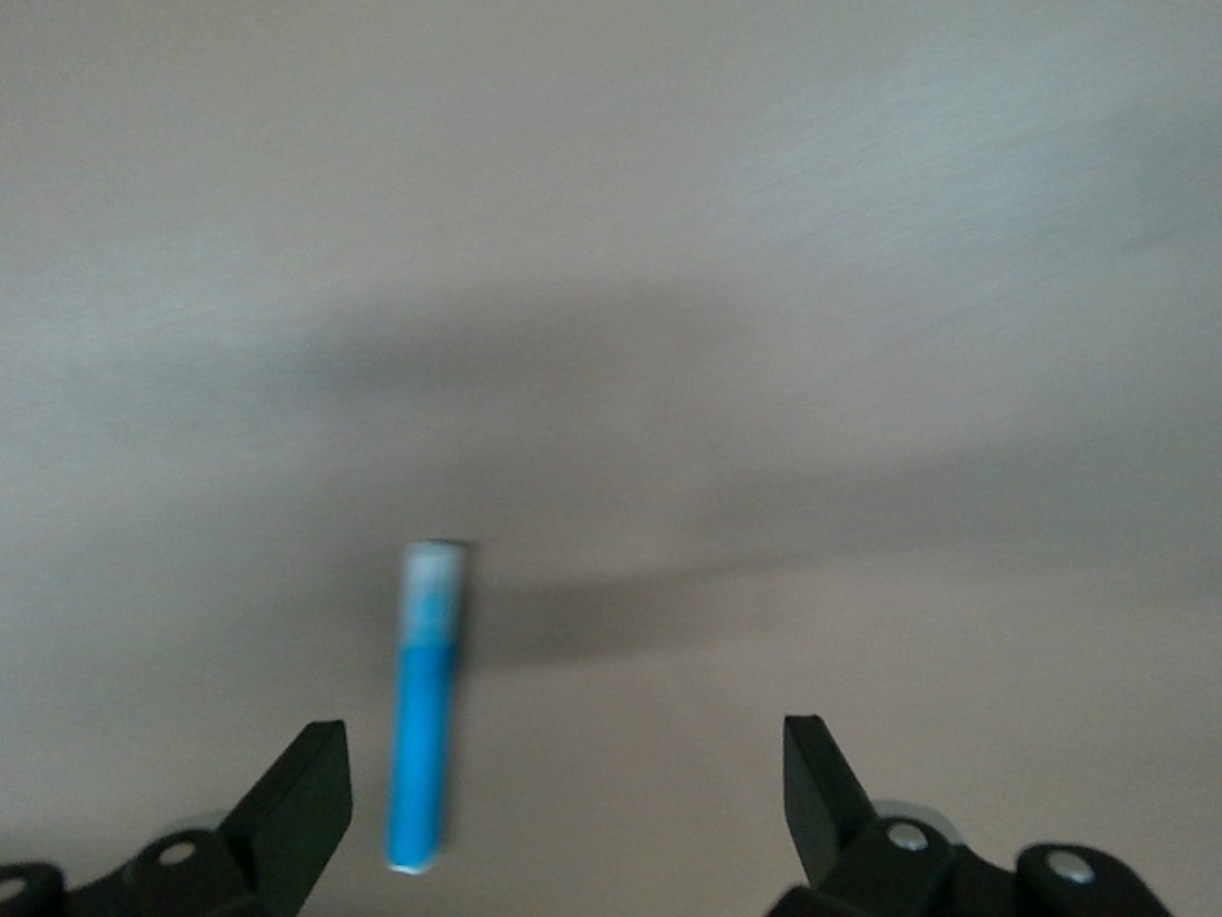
- The blue marker is how far from the camera in millimetres?
- ~256 mm
- Please work out how wide the blue marker is. Answer in millimetres.
- ~18 mm
